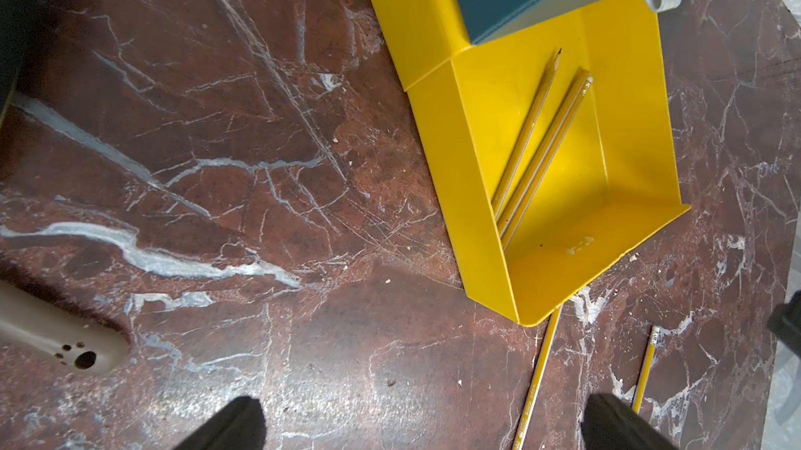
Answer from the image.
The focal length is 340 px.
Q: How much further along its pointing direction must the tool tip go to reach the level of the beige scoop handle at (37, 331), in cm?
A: about 4.6 centimeters
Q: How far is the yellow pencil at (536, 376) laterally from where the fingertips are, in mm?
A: right: 100 millimeters
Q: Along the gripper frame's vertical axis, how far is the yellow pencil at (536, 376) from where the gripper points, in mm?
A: down: 157 millimeters
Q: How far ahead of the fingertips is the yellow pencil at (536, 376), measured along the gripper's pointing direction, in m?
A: about 0.142 meters
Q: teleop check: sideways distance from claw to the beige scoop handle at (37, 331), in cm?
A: left: 16.4 centimeters
